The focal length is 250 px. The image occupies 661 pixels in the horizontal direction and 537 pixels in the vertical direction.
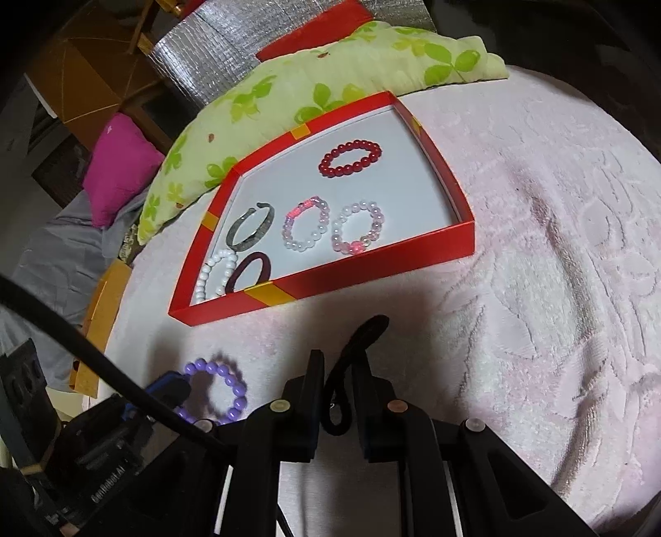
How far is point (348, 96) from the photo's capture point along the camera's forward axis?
1.007 feet

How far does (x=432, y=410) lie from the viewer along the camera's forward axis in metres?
0.11

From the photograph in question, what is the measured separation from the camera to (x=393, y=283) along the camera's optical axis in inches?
6.03

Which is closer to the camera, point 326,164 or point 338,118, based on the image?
point 326,164

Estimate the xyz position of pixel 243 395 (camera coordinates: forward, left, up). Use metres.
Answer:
(0.163, 0.065, -0.075)

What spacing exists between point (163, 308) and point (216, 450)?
31.3 centimetres

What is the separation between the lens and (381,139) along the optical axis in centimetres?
23.6

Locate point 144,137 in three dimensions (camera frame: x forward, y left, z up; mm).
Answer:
(591, 686, 554)

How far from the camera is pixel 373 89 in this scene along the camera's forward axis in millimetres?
294

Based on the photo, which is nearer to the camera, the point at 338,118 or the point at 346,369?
the point at 346,369

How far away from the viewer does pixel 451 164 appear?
187 millimetres

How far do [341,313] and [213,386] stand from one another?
125 millimetres

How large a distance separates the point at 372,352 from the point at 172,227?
21.04 inches

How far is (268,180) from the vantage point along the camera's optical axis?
0.30 meters

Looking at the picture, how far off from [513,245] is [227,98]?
22.47 inches

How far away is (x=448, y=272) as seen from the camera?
0.14m

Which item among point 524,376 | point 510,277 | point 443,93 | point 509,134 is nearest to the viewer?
point 524,376
